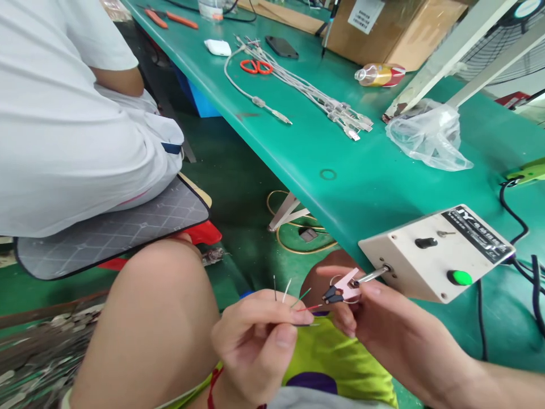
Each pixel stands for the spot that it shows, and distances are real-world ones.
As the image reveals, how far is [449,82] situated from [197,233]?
55.70 inches

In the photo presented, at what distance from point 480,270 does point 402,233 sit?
9.8 centimetres

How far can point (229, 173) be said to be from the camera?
1.218 meters

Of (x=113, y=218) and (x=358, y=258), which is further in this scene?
(x=113, y=218)

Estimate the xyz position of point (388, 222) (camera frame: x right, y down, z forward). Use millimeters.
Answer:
(178, 36, 251)

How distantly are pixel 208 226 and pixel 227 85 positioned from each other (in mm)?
712

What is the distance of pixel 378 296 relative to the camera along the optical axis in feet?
0.478

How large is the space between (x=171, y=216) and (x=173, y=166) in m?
0.166

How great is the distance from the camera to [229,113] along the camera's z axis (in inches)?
13.70

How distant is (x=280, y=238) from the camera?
1.026m

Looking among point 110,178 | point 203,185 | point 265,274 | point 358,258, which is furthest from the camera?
point 203,185

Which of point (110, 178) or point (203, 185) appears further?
point (203, 185)

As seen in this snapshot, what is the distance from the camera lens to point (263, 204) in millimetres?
1121

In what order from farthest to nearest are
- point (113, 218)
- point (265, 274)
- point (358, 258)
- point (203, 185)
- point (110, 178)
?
1. point (203, 185)
2. point (265, 274)
3. point (113, 218)
4. point (110, 178)
5. point (358, 258)

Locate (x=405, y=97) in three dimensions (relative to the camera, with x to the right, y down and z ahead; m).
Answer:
(0.310, -0.330, 0.372)

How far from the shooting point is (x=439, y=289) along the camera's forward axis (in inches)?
5.82

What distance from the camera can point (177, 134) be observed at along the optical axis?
0.459m

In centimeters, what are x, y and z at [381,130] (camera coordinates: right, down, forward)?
(27.0, -24.4, 40.6)

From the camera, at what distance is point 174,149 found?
478mm

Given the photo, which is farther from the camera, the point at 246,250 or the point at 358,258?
the point at 246,250

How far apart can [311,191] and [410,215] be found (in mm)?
173

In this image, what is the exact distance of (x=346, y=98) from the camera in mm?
564

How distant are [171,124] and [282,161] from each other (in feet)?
1.055
